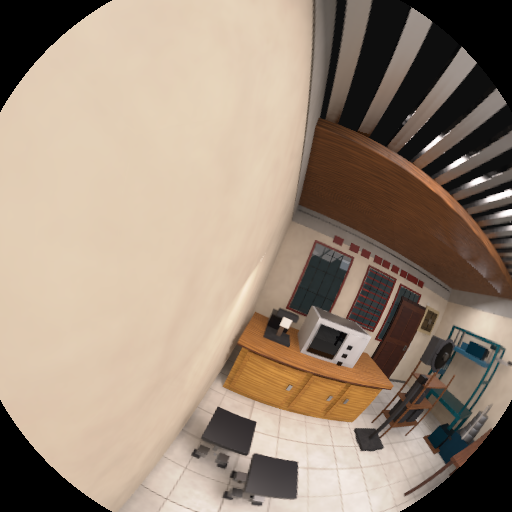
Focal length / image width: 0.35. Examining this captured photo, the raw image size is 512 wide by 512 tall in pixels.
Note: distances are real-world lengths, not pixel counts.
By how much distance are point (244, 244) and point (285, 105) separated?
514 mm

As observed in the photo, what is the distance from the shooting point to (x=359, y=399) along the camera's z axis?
1.572 m

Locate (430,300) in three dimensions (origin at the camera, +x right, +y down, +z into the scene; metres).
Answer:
(4.581, 1.168, 2.921)

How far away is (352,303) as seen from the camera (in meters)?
3.325

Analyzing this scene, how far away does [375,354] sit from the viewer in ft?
10.219

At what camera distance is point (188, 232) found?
0.275 metres

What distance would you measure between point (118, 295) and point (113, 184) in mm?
129

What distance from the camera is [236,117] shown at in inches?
9.29

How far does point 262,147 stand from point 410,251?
3.833 meters

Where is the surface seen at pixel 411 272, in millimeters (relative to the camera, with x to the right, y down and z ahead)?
(3715, 394, 3067)

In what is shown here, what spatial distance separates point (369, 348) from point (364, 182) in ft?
12.219

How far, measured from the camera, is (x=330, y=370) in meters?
1.687

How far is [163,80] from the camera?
0.297 feet

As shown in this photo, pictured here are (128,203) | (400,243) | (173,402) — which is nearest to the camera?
(128,203)

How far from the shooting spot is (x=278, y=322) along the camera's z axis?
244.1 centimetres

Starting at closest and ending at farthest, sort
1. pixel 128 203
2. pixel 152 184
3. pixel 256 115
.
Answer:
pixel 128 203, pixel 152 184, pixel 256 115

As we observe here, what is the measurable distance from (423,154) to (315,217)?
8.568 feet

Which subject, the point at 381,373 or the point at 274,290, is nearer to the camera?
the point at 381,373

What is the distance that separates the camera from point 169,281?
27.3 centimetres

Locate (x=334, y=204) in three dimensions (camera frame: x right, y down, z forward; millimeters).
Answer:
(1307, -857, 2664)

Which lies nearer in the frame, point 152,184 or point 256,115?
point 152,184

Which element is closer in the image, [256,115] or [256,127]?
[256,115]

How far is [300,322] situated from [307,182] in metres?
2.742
